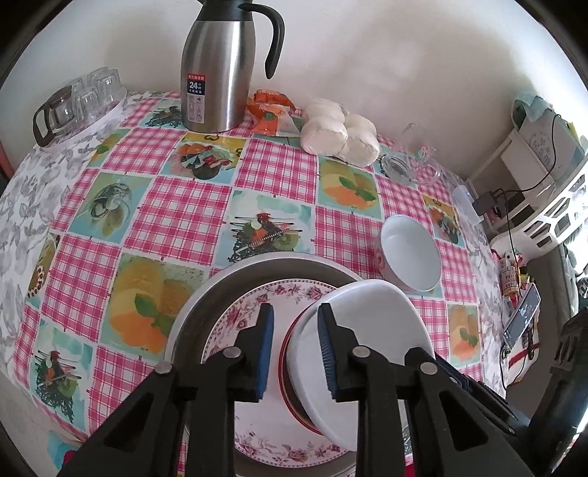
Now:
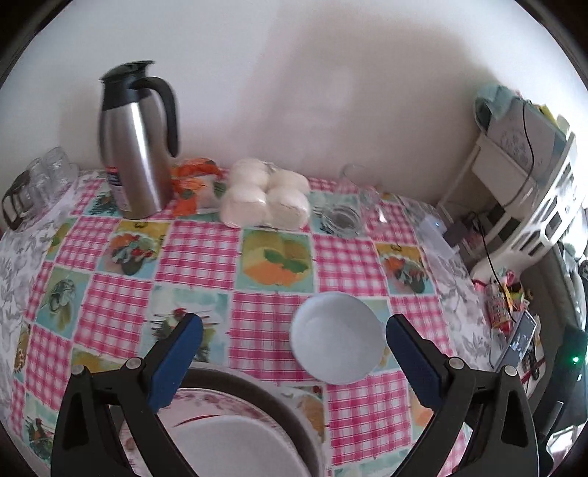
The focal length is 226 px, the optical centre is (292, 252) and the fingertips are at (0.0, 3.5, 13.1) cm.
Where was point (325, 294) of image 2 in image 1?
[401, 218]
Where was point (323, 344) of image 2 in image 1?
[402, 256]
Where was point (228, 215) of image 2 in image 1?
[310, 140]
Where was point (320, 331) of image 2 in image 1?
[398, 246]
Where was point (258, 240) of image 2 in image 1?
[332, 168]
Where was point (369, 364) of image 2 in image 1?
[433, 279]
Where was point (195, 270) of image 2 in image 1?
[277, 182]
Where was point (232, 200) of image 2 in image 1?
[318, 127]
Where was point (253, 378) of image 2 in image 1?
[352, 274]
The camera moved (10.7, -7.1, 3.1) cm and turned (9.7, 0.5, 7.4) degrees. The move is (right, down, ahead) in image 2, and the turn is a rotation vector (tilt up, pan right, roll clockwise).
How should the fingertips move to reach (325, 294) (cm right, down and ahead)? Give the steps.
Same point in image 1: (401, 218)
Lens distortion: too large to triangulate
Estimated depth ≈ 26.6 cm
Right of the camera ≈ 4.0 cm
Down from the camera ≈ 5.1 cm
From the fingertips = (right, down, depth) - fingertips = (4.0, 5.1, 26.6) - (0.0, 3.5, 13.1) = (4.0, 1.6, 13.5) cm
If I closed now, would that point be between the fingertips? no
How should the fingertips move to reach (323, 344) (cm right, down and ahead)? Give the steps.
Same point in image 1: (402, 256)
Lens distortion: too large to triangulate
Estimated depth ≈ 25.4 cm
Right of the camera ≈ 3.7 cm
Down from the camera ≈ 11.1 cm
From the fingertips = (right, down, depth) - fingertips = (3.7, 11.1, 25.4) - (0.0, 3.5, 13.1) = (3.7, 7.6, 12.3) cm
If I closed now, would that point be between the fingertips? no
